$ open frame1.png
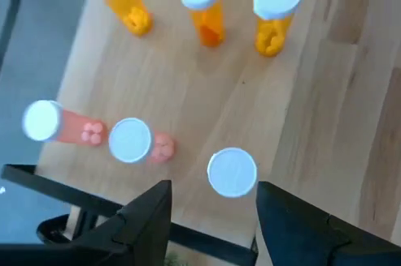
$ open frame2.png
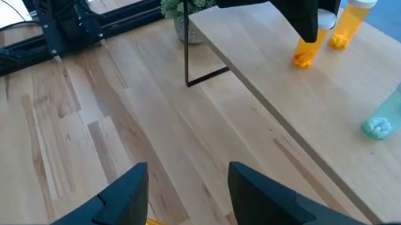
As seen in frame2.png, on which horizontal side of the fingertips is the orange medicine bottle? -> Right.
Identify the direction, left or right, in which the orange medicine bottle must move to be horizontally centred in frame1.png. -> Right.
